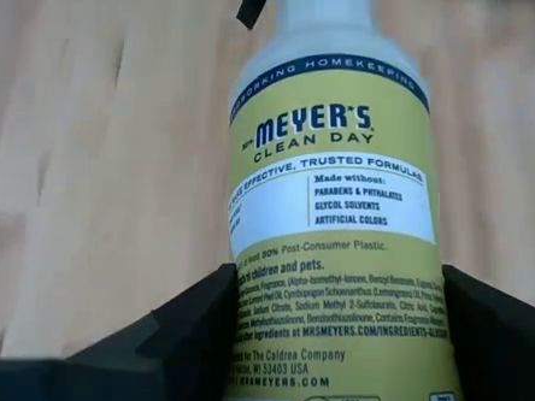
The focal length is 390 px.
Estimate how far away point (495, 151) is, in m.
0.439
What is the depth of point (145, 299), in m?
0.327
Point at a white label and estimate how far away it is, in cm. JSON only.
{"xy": [322, 192], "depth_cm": 8.7}
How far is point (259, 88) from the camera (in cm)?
10.7
